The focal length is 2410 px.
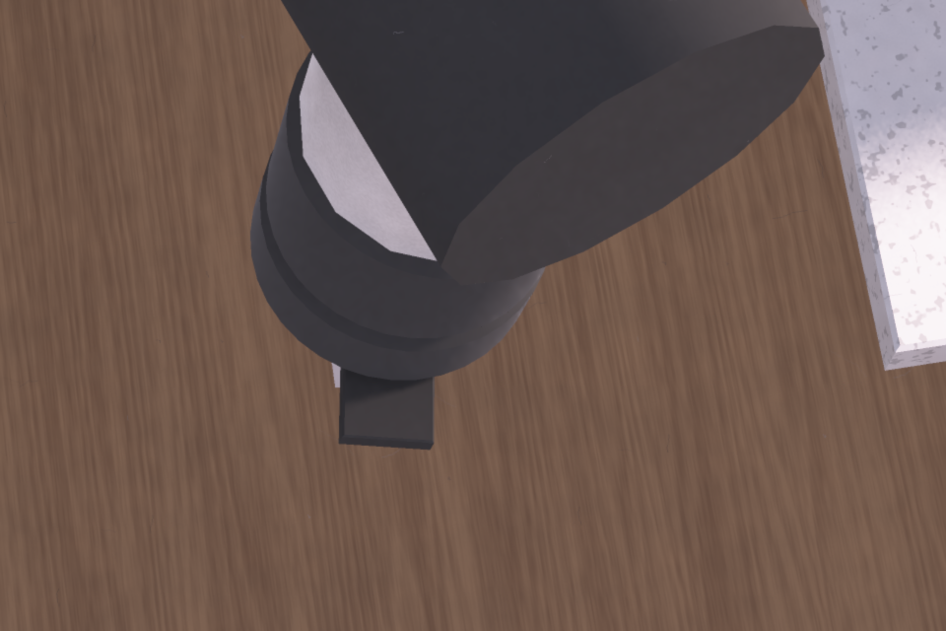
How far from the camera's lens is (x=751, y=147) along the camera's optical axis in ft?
5.90

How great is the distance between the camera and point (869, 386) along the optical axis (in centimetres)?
174.6

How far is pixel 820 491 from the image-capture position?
1725mm

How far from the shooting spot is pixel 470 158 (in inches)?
16.76

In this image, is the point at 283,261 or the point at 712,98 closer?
the point at 712,98

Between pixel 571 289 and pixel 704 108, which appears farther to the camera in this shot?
pixel 571 289

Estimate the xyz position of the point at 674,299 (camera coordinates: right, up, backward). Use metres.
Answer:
(0.148, 0.012, -1.767)

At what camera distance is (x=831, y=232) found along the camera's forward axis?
1780mm

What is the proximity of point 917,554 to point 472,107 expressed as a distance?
1.34m

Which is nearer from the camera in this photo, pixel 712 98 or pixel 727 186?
pixel 712 98

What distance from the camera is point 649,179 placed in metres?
0.47

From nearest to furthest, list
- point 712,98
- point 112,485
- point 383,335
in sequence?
point 712,98, point 383,335, point 112,485

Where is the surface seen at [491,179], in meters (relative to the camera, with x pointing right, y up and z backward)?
(0.003, 0.024, -0.423)

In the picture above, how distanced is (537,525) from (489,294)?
1198 millimetres

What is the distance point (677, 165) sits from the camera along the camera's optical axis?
1.548 ft

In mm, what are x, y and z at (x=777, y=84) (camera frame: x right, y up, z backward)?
(58, 44, -459)

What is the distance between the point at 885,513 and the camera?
67.71 inches

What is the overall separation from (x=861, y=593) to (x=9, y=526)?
0.61 m

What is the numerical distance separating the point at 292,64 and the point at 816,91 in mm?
395

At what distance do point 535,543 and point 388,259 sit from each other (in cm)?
121.5

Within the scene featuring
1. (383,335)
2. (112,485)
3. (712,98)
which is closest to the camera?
(712,98)

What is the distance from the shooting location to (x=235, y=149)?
180.4cm
